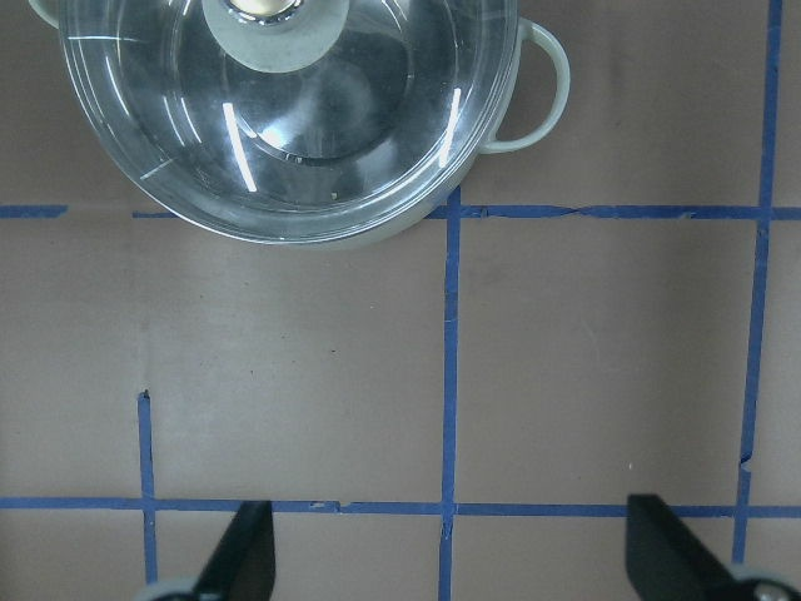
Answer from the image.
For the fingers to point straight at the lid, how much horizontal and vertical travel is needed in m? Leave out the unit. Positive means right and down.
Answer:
-0.094, -0.168
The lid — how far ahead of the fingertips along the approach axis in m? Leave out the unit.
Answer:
0.270
